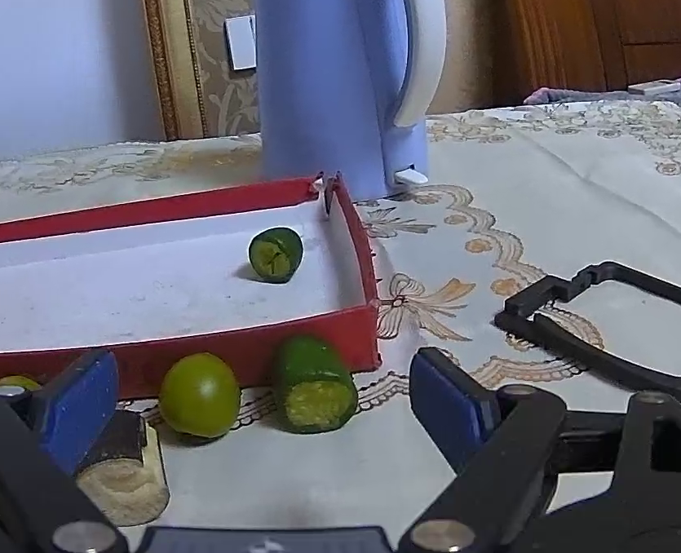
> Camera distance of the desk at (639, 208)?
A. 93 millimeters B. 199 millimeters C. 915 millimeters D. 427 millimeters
D.
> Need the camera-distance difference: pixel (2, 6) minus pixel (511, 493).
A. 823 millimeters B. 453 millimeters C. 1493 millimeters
A.
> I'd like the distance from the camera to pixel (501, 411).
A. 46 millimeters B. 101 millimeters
B.
